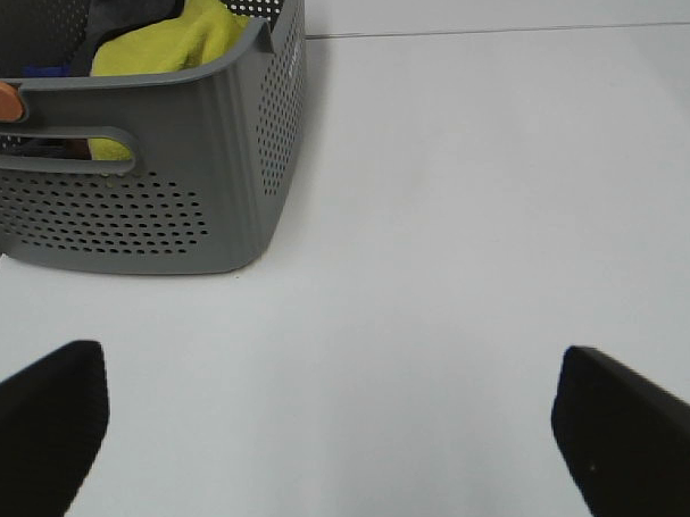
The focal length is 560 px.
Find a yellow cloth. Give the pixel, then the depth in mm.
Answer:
[163,44], 438 mm

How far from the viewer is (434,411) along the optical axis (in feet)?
1.223

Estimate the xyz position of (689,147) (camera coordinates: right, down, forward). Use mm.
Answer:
(314, -102, 518)

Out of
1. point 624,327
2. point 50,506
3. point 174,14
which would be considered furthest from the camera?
point 174,14

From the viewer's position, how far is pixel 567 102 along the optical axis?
22.28 inches

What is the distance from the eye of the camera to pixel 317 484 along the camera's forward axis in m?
0.350

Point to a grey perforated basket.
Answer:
[168, 203]

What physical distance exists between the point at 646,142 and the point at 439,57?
0.768 ft

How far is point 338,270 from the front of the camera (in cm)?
44.5

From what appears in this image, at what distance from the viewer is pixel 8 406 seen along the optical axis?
8.8 cm

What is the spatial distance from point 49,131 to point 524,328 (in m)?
0.334

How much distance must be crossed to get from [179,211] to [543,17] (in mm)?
526

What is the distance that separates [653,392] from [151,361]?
36.2 cm

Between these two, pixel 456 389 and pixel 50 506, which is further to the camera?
pixel 456 389

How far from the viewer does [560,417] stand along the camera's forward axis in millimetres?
122

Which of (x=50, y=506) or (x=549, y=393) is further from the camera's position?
(x=549, y=393)

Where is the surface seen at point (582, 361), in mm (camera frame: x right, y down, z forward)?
(47, 20, 113)

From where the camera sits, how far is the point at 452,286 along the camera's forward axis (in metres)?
0.431

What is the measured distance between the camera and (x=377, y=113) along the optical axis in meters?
0.571
